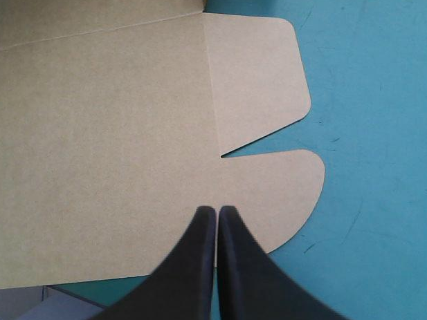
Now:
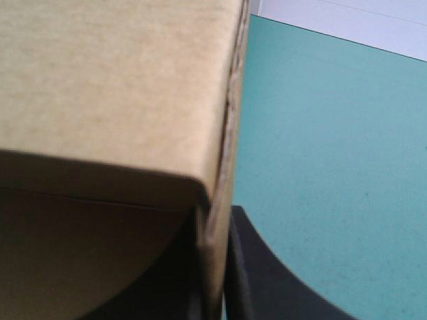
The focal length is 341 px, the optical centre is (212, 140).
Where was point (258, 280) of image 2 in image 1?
on the gripper
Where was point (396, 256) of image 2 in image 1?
out of view
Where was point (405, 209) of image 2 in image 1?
out of view
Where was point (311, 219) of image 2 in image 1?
out of view
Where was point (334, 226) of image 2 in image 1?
out of view
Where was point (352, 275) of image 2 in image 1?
out of view
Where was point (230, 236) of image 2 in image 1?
on the gripper
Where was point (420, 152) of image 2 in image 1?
out of view
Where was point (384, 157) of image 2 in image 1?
out of view
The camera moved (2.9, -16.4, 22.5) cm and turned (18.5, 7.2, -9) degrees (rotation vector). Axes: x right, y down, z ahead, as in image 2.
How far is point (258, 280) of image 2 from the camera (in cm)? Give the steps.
In image 1: it moves with the camera, so can't triangulate
Estimated depth ≈ 7.5 cm
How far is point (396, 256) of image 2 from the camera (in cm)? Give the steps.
In image 1: out of view, so can't triangulate
Estimated depth ≈ 26.2 cm
